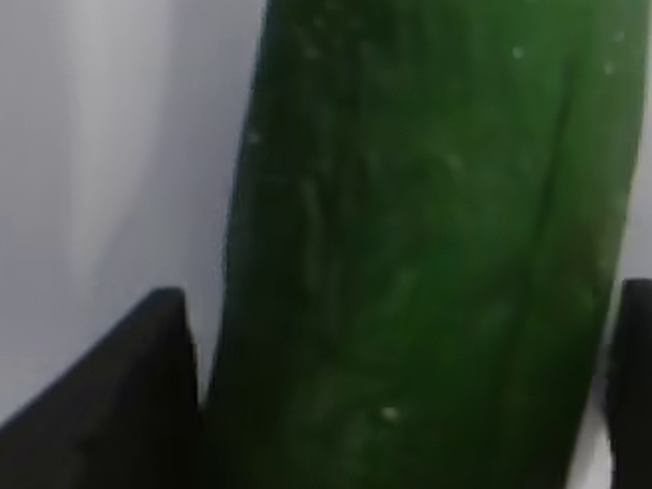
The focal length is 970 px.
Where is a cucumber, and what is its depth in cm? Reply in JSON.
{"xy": [444, 134], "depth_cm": 9.0}
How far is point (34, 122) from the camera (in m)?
0.154
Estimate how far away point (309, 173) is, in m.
0.092
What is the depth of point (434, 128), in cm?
9.0
